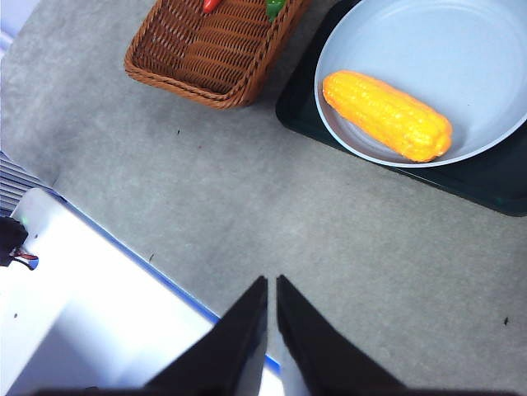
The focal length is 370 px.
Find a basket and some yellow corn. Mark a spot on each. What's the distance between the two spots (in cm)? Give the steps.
Basket: at (212, 58), depth ≈ 46.4 cm
Yellow corn: at (398, 120), depth ≈ 30.7 cm
Difference across the image ≈ 20.8 cm
Depth difference = 46.4 - 30.7 = 15.7 cm
Straight-line distance = √(difference across the image² + depth difference²) = √(20.8² + 15.7²) = 26.1 cm
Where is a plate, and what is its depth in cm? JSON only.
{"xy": [454, 54], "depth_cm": 34.8}
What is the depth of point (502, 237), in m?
0.293
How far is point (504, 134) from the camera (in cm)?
29.0
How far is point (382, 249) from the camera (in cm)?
32.5
